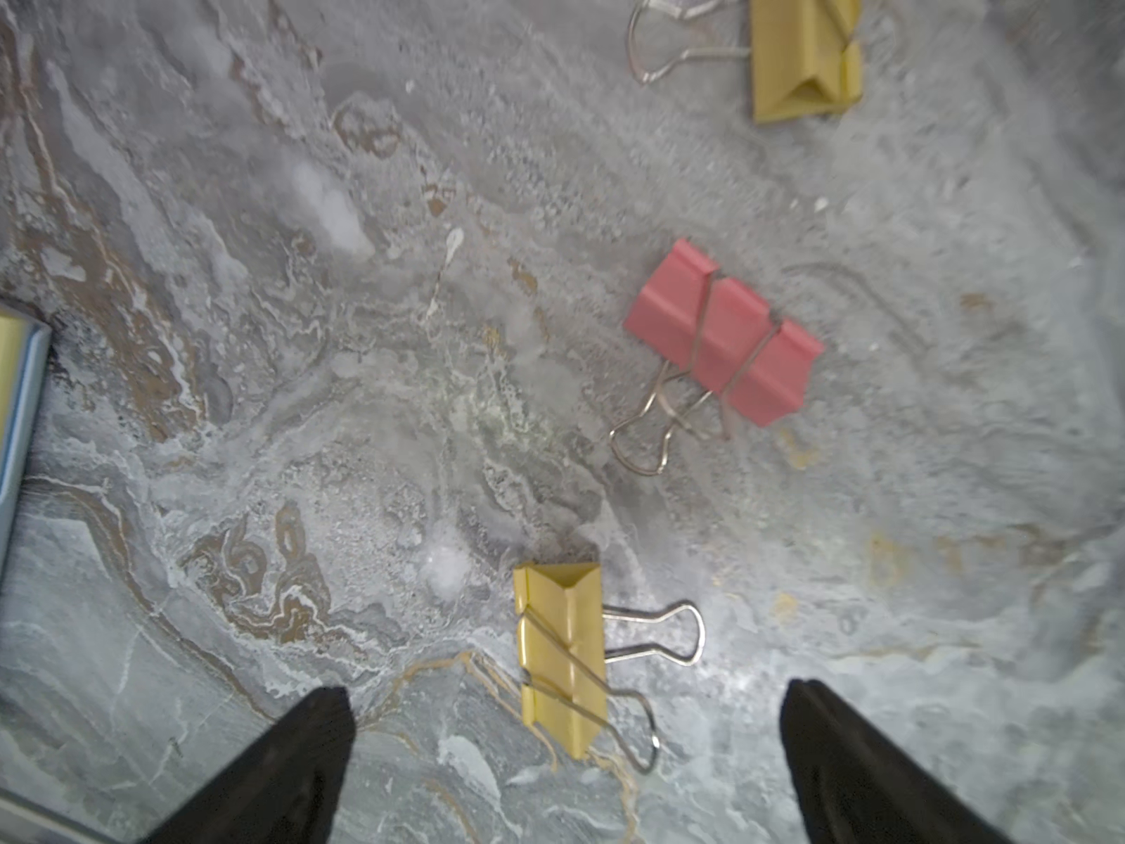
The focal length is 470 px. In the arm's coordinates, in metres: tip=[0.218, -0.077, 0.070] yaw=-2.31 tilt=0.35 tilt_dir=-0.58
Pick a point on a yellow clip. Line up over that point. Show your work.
Yellow clip: at (561, 657)
Where the gripper would land: (574, 602)
Offset right in the image ~ -0.004 m
Offset up in the image ~ -0.017 m
Image right, in the arm's axes = (cos(yaw), sin(yaw)) = (cos(-2.31), sin(-2.31)) = (-0.674, -0.739)
Image up, in the arm's axes = (-sin(yaw), cos(yaw)) = (0.739, -0.674)
Move = offset right * image right + offset up * image up = -0.004 * (-0.674, -0.739) + (-0.017) * (0.739, -0.674) = (-0.010, 0.014) m
Target = tip + move = (0.218, -0.077) + (-0.010, 0.014) = (0.208, -0.063) m
Distance to move = sqrt((-0.010)**2 + 0.014**2) = 0.017 m
Already lined up (within 0.02 m)? 0.017 < 0.02, so yes
